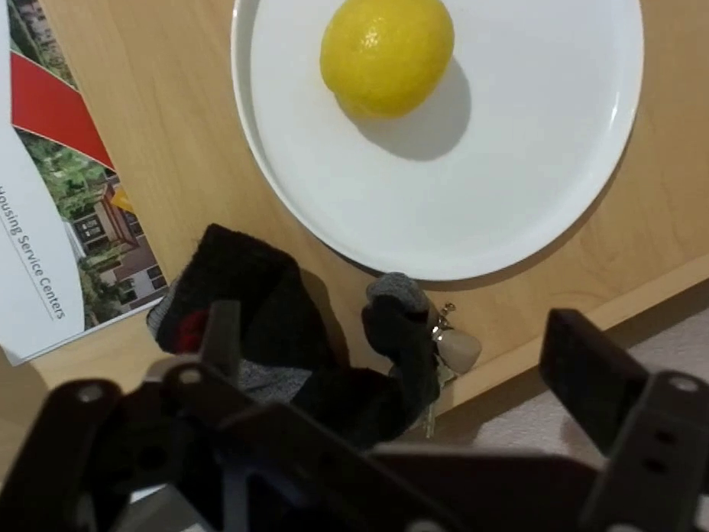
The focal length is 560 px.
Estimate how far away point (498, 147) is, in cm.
36.2
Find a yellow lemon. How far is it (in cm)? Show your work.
Pixel: (387, 50)
Edge pixels: (320, 50), (452, 50)
Span in the image = 452 − 320 = 132 px
Real span ≈ 6.7 cm
Depth = focal length × real span ÷ span in the image = 560 × 6.7 ÷ 132 = 28.4 cm
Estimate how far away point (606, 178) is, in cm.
37.2
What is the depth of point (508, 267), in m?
0.385
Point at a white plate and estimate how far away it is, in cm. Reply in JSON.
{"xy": [539, 150], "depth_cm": 36.7}
